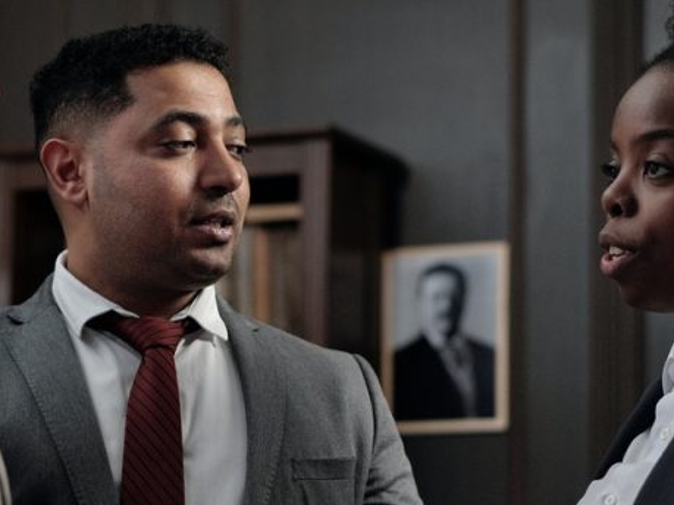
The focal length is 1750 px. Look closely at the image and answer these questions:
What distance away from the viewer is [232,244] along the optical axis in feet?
7.78

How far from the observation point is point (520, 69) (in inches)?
175

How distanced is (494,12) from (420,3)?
0.67ft

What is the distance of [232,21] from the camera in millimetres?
4757

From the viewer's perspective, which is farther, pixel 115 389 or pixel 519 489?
pixel 519 489

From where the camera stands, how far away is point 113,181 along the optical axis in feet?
7.82

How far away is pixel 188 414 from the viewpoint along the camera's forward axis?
222 centimetres

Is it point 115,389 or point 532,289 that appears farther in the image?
point 532,289

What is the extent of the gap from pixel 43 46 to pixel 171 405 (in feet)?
9.54

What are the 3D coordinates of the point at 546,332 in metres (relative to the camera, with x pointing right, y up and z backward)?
(0.52, -0.20, -4.34)

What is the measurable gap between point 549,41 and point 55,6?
1429 millimetres

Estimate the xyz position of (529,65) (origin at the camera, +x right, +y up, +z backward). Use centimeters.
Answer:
(49, 47, -445)

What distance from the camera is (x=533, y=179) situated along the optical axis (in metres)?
4.40

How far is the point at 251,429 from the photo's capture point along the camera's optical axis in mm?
2190

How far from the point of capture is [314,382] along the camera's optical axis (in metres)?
2.29

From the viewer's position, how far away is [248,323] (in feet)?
7.79

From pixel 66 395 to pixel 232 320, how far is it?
0.28 meters

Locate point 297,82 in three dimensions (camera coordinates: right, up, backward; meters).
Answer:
(-0.10, 0.45, -4.67)

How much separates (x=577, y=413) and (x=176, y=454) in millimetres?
2304

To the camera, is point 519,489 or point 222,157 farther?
point 519,489

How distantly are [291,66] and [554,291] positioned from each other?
948 mm
